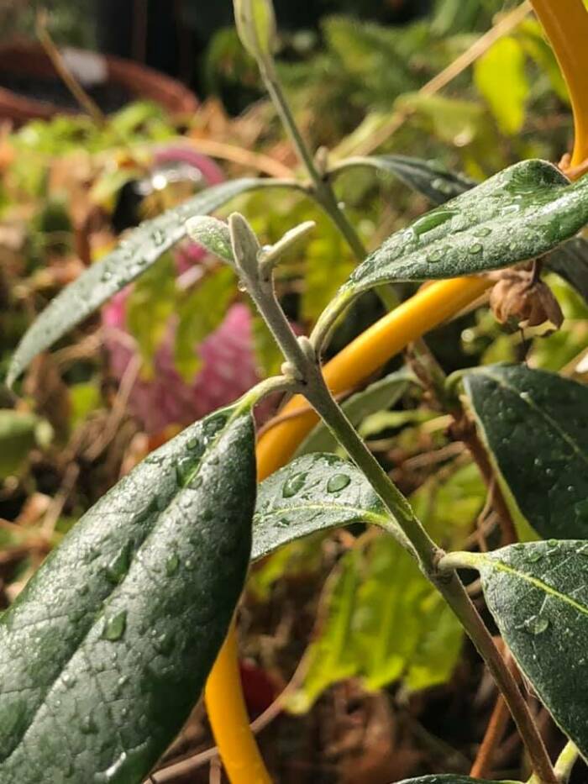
Work out how far the curved yellow tubing at (280, 449) is from the plant stem at (429, 569).
a) 3 inches
b) 2 inches
-> b
How much distance lies between the thin green stem at (309, 164) and the light green leaf at (118, 271), point to point?
a) 4 inches
b) 2 inches
-> b
I'm trying to tell which is farther from the camera, the thin green stem at (309, 164) or the green leaf at (392, 604).
a) the green leaf
b) the thin green stem
-> a
Tell me how far into the scene the plant stem at (429, 569) sits, measured from the camera.
a) 13 inches
b) 9 inches
-> b
